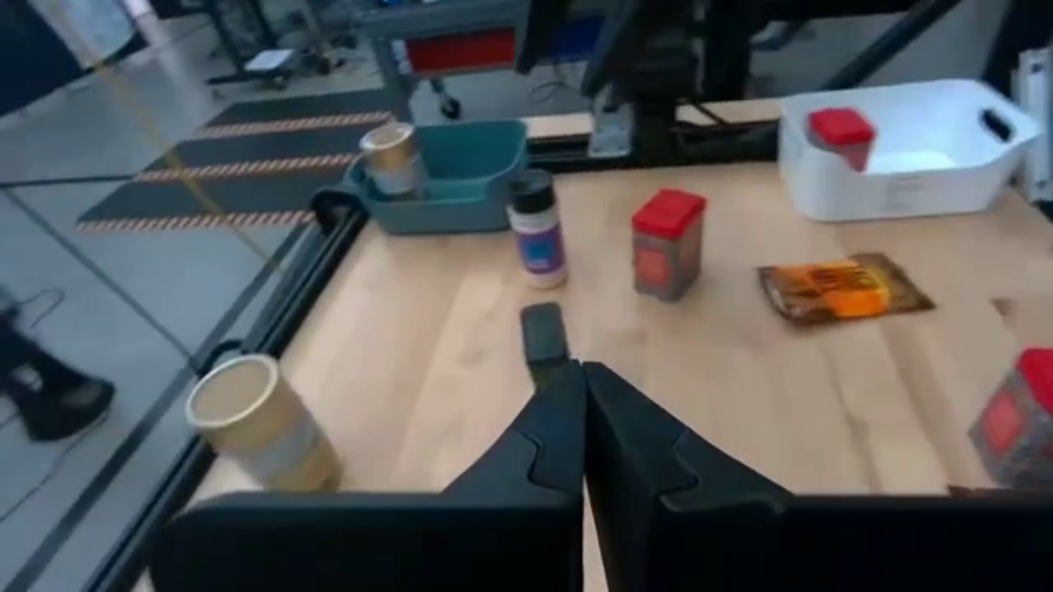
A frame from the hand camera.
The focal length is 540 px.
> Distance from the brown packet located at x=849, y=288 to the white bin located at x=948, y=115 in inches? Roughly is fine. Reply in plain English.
The distance of the white bin located at x=948, y=115 from the brown packet located at x=849, y=288 is about 11 in.
